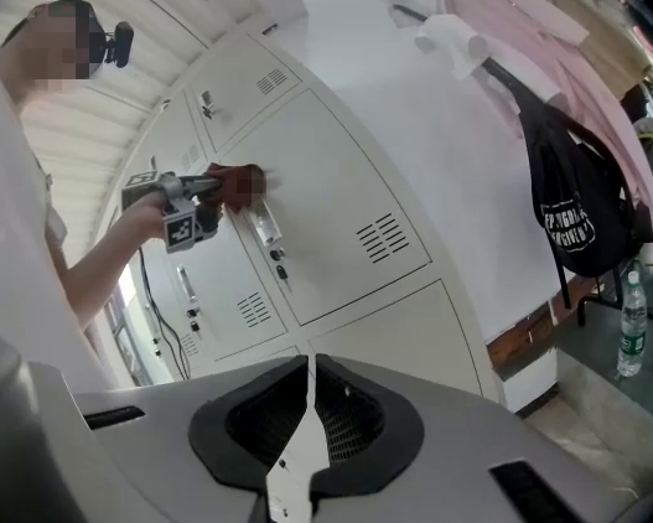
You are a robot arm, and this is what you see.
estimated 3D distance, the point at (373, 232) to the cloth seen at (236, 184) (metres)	0.28
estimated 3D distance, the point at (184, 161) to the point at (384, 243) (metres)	0.55
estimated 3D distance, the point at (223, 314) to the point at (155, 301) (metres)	0.31
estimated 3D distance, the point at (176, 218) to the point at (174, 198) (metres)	0.05
